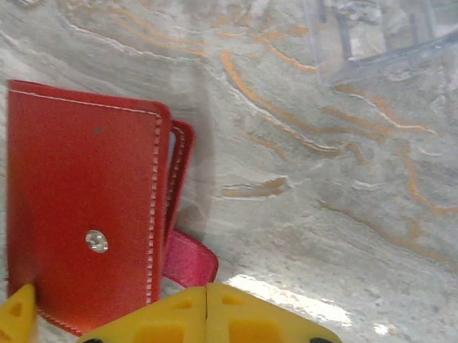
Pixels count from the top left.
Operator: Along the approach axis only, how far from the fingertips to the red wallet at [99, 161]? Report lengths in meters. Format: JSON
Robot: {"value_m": 0.030}
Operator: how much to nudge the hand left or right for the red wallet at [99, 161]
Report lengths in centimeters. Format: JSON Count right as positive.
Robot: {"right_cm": -3.4}
